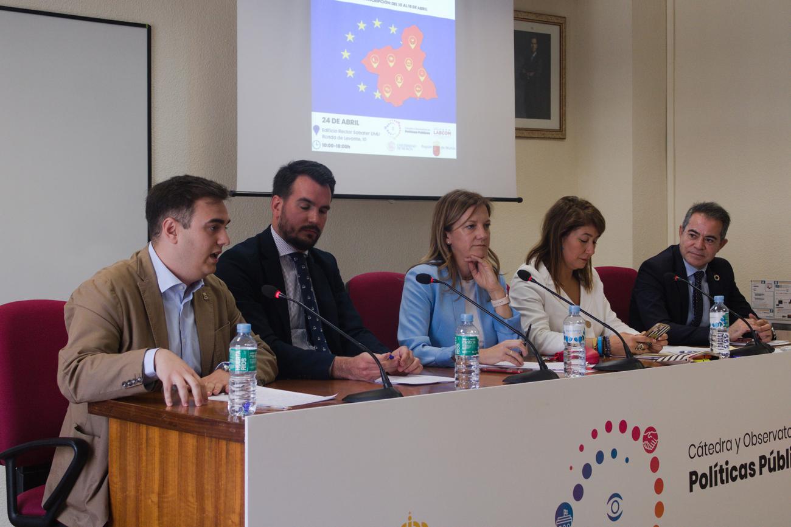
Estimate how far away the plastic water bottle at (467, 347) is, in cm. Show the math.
Opposite edges: (467, 313), (467, 389)
Actual size ≈ 20.0 cm
Size in the image = 389 - 313 = 76 px
Focal length ≈ 760 px
Depth = focal length · actual size / size in the image = 760 · 20.0 / 76 = 200.0 cm
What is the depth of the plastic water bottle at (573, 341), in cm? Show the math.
Opposite edges: (574, 304), (575, 377)
Actual size ≈ 20.7 cm
Size in the image = √((575 - 574)² + (377 - 304)²) = 73 px
Depth = focal length · actual size / size in the image = 760 · 20.7 / 73 = 215.5 cm
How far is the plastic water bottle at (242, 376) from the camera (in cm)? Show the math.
Opposite edges: (243, 323), (242, 418)
Actual size ≈ 20.0 cm
Size in the image = √((243 - 242)² + (418 - 323)²) = 95 px
Depth = focal length · actual size / size in the image = 760 · 20.0 / 95 = 160.0 cm
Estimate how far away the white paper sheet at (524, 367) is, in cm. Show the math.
Opposite edges: (494, 366), (564, 367)
Actual size ≈ 22.1 cm
Size in the image = √((564 - 494)² + (367 - 366)²) = 70 px
Depth = focal length · actual size / size in the image = 760 · 22.1 / 70 = 239.9 cm
